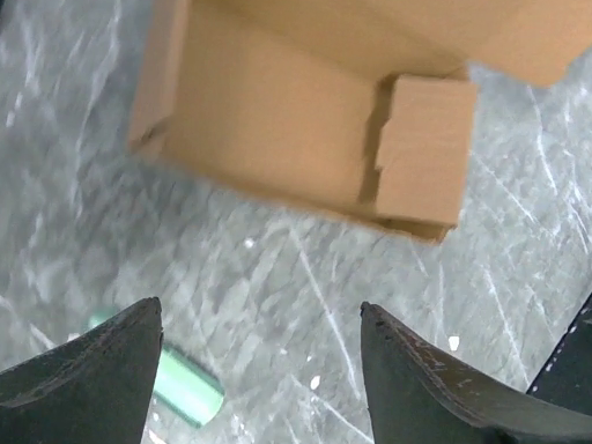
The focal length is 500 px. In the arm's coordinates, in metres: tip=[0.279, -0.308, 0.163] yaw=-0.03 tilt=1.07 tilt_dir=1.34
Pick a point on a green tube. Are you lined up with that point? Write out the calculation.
Green tube: pixel (189, 389)
Where the gripper would land if lowered vertically: (184, 317)
Error right in the image: about 0.002 m
Error up in the image: about -0.038 m
Image right, in the arm's axes = (cos(yaw), sin(yaw)) = (cos(-0.03), sin(-0.03)) = (1.000, -0.030)
Image up, in the arm's axes = (-sin(yaw), cos(yaw)) = (0.030, 1.000)
Move = error right * image right + error up * image up = 0.002 * (1.000, -0.030) + (-0.038) * (0.030, 1.000) = (0.001, -0.038) m
New position = tip + move = (0.279, -0.308) + (0.001, -0.038) = (0.280, -0.346) m
Length of the move = sqrt(0.001^2 + (-0.038)^2) = 0.038 m
Lined up (within 0.02 m)? 0.038 >= 0.02, so no
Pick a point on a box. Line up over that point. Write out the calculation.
Box: pixel (308, 91)
Where the gripper would land if lowered vertically: (184, 317)
Error right in the image: about 0.067 m
Error up in the image: about 0.139 m
Image right, in the arm's axes = (cos(yaw), sin(yaw)) = (cos(-0.03), sin(-0.03)) = (1.000, -0.030)
Image up, in the arm's axes = (-sin(yaw), cos(yaw)) = (0.030, 1.000)
Move = error right * image right + error up * image up = 0.067 * (1.000, -0.030) + 0.139 * (0.030, 1.000) = (0.071, 0.137) m
New position = tip + move = (0.279, -0.308) + (0.071, 0.137) = (0.350, -0.171) m
Length of the move = sqrt(0.071^2 + 0.137^2) = 0.154 m
Lined up before the move (within 0.02 m)? 0.154 >= 0.02, so no
